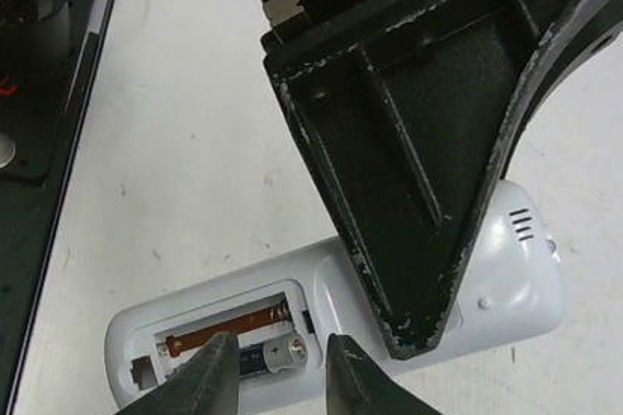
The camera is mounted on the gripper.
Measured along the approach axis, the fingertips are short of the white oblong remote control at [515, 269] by 1.9 centimeters.
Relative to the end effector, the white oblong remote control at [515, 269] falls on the right.
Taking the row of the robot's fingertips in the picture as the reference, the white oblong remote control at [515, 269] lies above it.
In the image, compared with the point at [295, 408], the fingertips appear higher.
